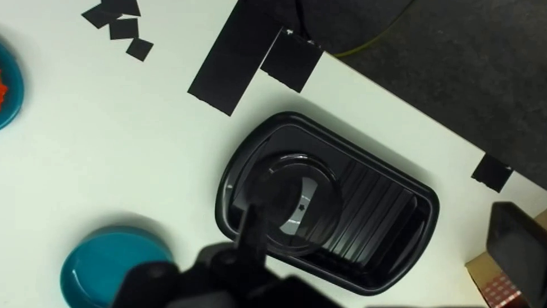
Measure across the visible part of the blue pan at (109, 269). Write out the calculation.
Physical span ≈ 11.5 cm
Edge pixels: (66, 302), (148, 232)
Span in pixels = √((148 − 66)² + (302 − 232)²) = 108 px
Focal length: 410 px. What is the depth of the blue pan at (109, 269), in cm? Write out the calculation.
Distance = focal length × physical span ÷ span in pixels = 410 × 11.5 ÷ 108 = 43.7 cm
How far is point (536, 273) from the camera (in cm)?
12.8
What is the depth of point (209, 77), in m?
0.42
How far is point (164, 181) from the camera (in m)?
0.44
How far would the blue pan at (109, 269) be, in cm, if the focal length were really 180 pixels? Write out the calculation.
Distance = focal length × physical span ÷ span in pixels = 180 × 11.5 ÷ 108 = 19.2 cm
